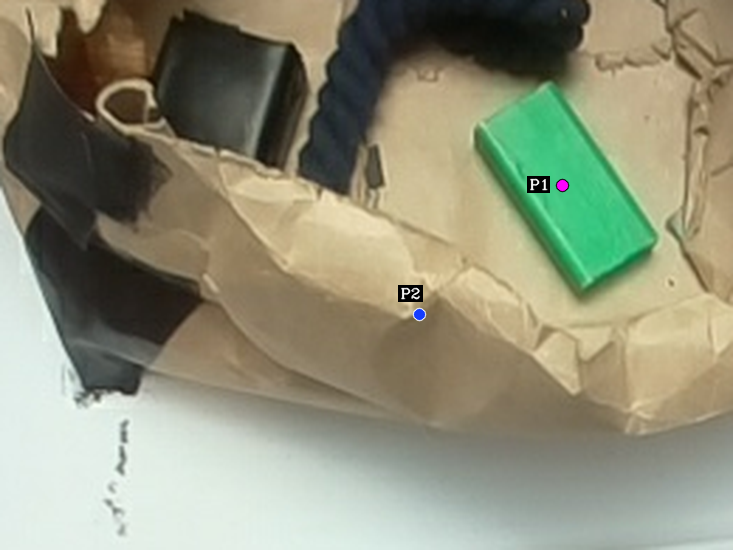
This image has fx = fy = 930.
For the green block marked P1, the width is 3.2 cm.
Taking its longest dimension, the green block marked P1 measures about 6.3 cm.
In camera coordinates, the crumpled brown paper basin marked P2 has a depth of 17.9 cm.
